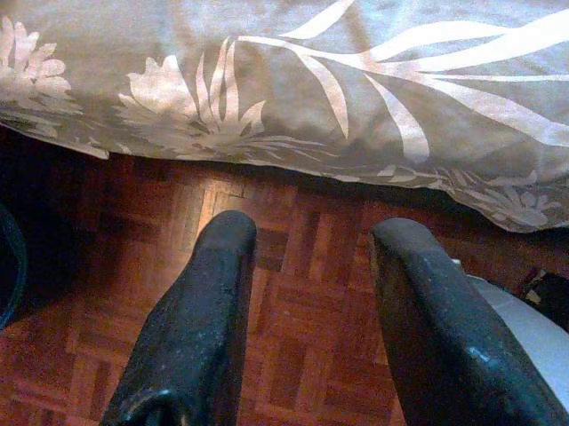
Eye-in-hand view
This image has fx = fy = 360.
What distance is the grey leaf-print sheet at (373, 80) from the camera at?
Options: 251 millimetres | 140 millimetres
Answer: 251 millimetres
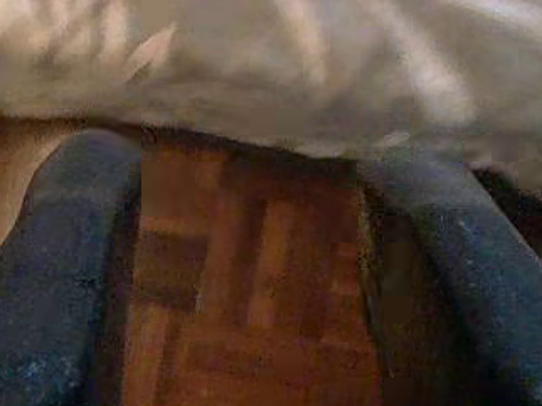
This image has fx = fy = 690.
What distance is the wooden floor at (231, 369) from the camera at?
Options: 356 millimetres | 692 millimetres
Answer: 692 millimetres
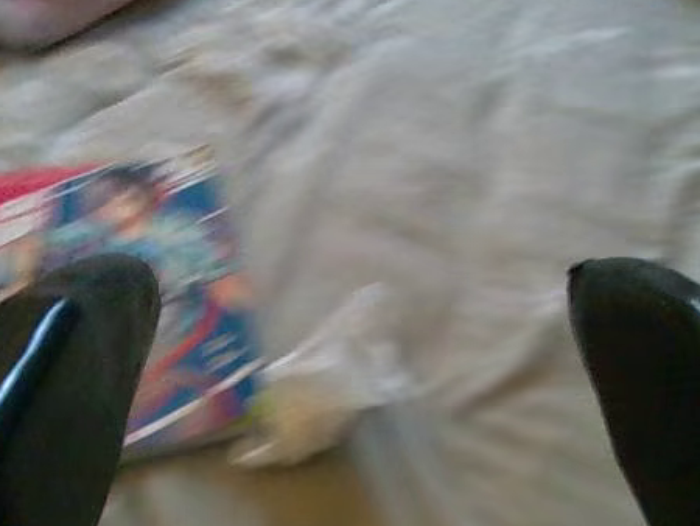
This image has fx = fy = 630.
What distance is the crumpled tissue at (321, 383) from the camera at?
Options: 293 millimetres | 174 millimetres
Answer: 293 millimetres
